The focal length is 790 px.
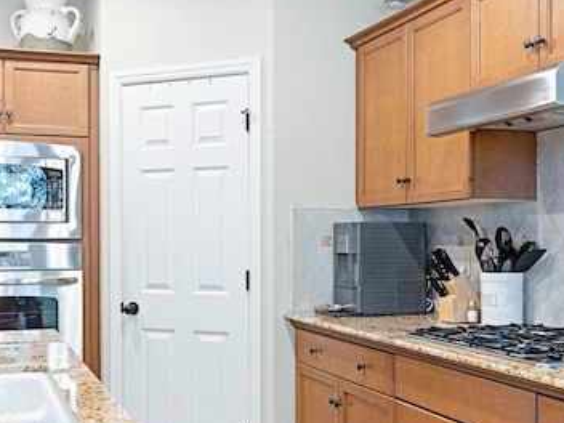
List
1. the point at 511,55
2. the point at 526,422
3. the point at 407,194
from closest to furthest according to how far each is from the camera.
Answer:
the point at 526,422 → the point at 511,55 → the point at 407,194

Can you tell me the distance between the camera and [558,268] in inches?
112

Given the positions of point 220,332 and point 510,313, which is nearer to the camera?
point 510,313

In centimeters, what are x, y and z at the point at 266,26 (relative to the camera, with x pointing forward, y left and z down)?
(364, 7, -84)

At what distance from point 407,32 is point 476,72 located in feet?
1.76

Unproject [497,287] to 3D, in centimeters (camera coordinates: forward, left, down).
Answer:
(294, -80, 28)

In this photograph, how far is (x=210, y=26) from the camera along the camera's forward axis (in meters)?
3.75

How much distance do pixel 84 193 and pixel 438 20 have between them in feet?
6.35

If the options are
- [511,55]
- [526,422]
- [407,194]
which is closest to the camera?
[526,422]

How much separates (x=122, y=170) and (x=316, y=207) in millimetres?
959

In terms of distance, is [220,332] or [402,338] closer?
[402,338]

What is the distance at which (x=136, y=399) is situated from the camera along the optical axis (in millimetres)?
3755

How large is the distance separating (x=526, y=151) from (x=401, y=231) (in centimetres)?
73

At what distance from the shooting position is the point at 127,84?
3.84 metres

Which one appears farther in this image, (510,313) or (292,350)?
(292,350)

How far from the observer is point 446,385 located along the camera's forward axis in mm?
2393

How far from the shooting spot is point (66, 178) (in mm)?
3928

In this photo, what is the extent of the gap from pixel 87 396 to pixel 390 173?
208 cm

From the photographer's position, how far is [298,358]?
140 inches

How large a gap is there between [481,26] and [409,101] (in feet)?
1.79

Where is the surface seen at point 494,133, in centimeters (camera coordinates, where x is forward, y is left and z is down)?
(291, -78, -28)

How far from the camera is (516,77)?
2372 millimetres

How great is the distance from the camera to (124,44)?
12.7 feet
